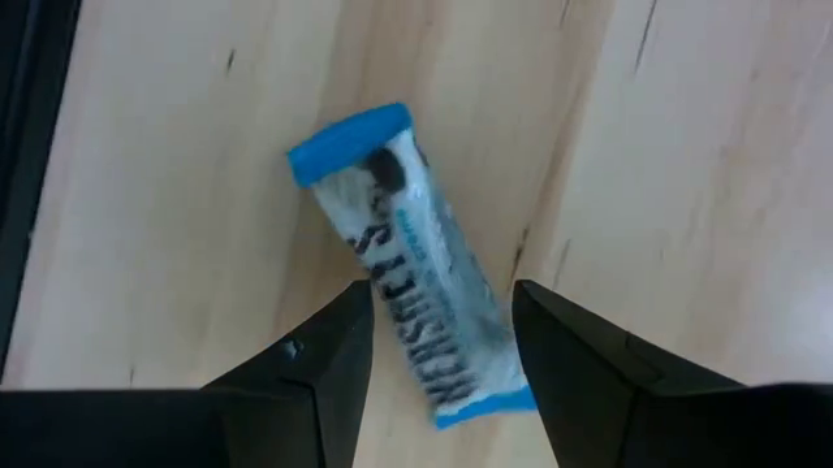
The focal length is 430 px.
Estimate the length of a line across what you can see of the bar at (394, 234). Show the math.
Actual span ≈ 8.6 cm
Opposite edges: (340, 120), (480, 415)
Span in pixels = √((480 − 340)² + (415 − 120)²) = 327 px
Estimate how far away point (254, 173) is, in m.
0.118
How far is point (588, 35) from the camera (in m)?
0.117
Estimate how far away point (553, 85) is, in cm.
11.7
